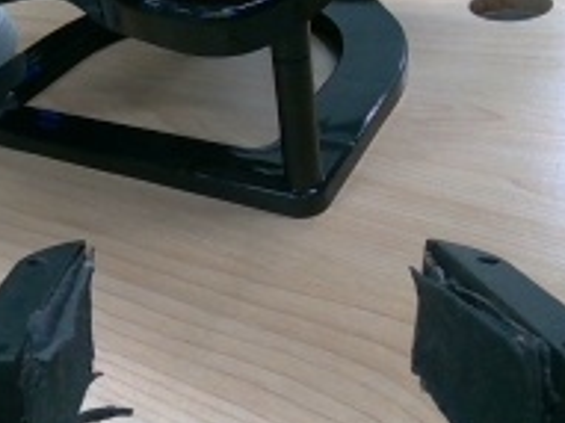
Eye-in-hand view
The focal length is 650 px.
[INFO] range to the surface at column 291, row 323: 257 millimeters.
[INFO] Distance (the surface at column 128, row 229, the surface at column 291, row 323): 102 millimeters.
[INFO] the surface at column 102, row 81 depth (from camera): 428 millimeters.
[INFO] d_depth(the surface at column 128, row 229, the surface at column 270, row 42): 62 millimeters.
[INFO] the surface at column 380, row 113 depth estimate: 351 millimeters.
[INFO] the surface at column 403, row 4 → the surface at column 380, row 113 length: 147 millimeters.
